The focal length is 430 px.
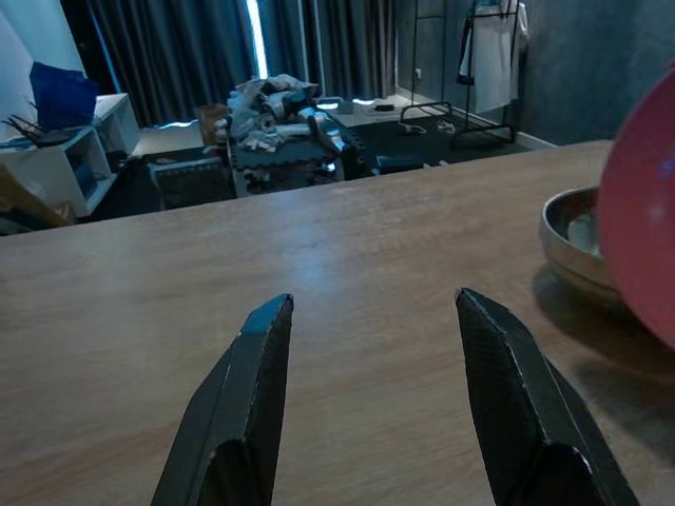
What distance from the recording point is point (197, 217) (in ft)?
1.907

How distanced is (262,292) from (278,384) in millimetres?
335

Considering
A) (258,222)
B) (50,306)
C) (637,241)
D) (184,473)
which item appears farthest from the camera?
(258,222)

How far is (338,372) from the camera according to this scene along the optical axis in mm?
314

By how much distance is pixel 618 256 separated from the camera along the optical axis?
0.262m

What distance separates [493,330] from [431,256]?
0.370m

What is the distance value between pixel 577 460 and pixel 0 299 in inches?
21.55

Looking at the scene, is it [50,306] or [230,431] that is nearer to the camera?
[230,431]

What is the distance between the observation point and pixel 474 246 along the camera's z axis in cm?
46.3

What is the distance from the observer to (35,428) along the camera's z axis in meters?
0.294

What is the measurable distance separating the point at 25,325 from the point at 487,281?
432mm

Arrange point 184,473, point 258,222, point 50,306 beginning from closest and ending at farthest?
1. point 184,473
2. point 50,306
3. point 258,222

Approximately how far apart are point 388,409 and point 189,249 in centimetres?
32.9

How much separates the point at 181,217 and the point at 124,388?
30.9 cm

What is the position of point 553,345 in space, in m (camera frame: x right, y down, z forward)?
(0.156, 0.067, 0.321)

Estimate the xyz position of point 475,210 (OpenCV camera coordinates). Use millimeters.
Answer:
(165, -55, 541)

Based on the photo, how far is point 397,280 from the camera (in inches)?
16.30

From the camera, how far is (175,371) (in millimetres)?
331

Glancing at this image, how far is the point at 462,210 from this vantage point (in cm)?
54.4

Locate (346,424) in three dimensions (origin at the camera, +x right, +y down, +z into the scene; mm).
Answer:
(2, 108, 274)

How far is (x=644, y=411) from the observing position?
27.1 cm

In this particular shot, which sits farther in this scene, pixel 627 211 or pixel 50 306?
pixel 50 306

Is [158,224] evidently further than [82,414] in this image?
Yes
